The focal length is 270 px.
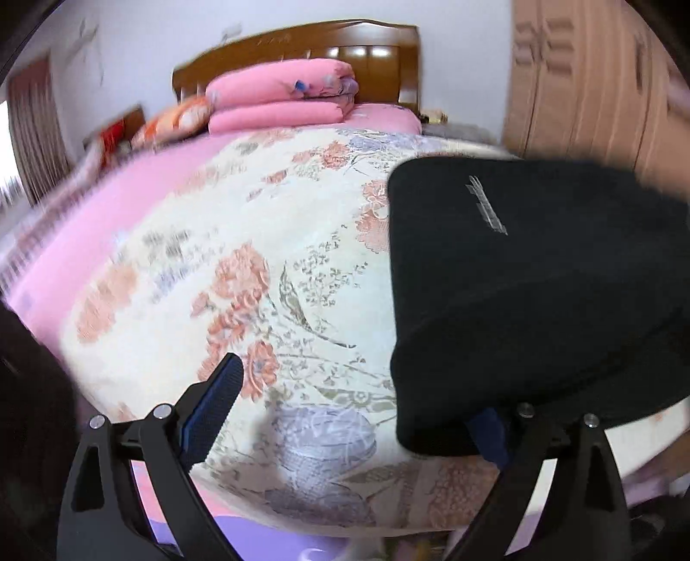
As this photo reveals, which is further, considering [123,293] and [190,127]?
[190,127]

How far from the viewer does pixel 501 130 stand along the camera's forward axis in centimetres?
135.0

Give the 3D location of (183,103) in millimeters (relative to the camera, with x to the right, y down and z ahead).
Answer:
(-902, -1023, 1034)

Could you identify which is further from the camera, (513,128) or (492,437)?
(513,128)

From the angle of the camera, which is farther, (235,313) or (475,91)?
(475,91)

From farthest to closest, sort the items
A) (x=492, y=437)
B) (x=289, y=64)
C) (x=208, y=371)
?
(x=289, y=64) → (x=208, y=371) → (x=492, y=437)

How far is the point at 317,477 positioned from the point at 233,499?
1.94 inches

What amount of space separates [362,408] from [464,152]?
469mm

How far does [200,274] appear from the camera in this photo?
0.21m

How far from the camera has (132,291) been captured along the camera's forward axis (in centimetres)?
20.7

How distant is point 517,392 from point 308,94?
3.851 feet

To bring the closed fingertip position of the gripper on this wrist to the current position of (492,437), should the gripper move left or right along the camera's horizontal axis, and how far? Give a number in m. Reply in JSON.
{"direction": "right", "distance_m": 0.049}

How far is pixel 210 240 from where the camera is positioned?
0.829 ft

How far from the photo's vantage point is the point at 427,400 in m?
0.09

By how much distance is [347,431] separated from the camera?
126 mm

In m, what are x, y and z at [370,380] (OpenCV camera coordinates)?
(0.016, 0.055, 0.146)

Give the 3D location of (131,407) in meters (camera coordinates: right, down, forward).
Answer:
(-0.150, 0.087, 0.129)

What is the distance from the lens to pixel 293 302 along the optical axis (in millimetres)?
188

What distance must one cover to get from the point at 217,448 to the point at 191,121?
144.4 cm

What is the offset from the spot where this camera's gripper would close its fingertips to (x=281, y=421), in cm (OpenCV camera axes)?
(-3.4, 4.0, 0.0)

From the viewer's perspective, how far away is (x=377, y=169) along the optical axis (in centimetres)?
34.4

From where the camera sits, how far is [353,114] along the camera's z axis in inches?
42.10

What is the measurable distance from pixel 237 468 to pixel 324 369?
80mm

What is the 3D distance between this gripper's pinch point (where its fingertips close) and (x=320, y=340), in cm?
3.8

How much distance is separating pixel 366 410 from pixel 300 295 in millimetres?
95

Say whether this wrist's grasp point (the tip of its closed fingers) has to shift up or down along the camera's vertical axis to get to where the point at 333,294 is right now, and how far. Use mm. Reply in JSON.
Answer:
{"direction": "up", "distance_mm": 28}

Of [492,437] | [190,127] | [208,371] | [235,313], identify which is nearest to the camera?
[492,437]
